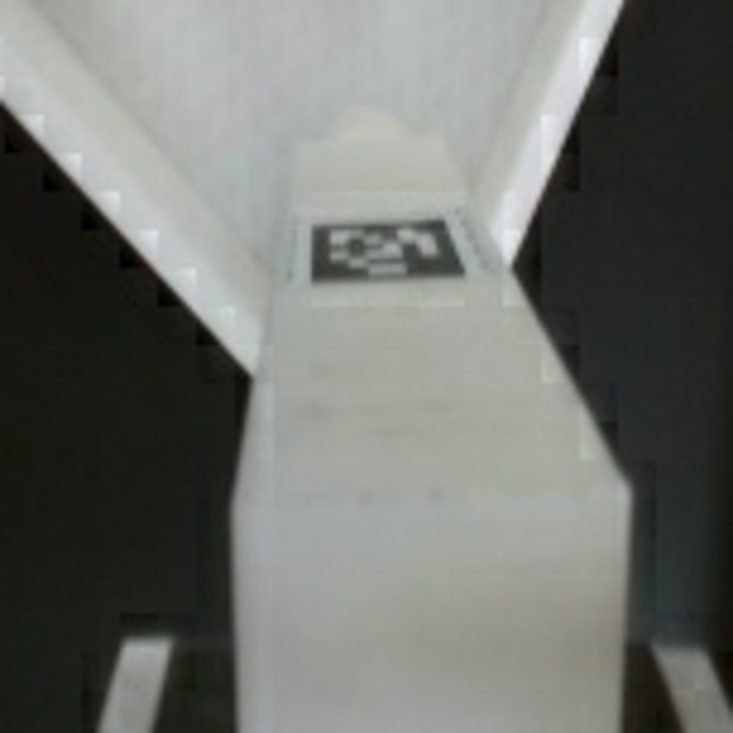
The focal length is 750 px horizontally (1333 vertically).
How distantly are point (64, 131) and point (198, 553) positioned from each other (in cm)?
7.8

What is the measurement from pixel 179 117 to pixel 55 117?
0.04m

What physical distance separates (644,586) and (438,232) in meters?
0.13

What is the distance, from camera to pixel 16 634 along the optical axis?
0.21 metres

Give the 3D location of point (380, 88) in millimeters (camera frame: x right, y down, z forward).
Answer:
(3, -38, 182)

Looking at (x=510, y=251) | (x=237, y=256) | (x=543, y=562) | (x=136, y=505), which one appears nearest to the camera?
(x=543, y=562)

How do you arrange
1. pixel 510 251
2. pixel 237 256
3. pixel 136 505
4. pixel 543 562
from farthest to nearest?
pixel 136 505 > pixel 237 256 > pixel 510 251 > pixel 543 562

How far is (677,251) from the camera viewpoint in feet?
0.63

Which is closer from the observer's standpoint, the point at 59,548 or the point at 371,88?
the point at 371,88

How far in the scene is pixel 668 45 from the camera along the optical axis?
18.3 cm

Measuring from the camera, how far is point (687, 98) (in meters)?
0.18

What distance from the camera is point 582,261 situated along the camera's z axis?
0.19 m

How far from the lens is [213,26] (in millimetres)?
179

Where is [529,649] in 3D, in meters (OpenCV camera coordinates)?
(0.013, 0.013, 0.062)

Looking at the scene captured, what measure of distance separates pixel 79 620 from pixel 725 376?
176 mm

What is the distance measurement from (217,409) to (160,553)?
0.093 ft

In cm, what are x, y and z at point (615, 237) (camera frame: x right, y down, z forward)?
(6.3, -1.8, 19.1)

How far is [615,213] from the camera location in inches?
7.48

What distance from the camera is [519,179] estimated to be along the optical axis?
15.6 centimetres

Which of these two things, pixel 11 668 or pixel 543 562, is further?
pixel 11 668

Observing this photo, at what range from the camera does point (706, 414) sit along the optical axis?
20.0 cm

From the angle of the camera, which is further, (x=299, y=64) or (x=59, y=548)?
(x=59, y=548)

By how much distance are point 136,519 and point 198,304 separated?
5.6 centimetres
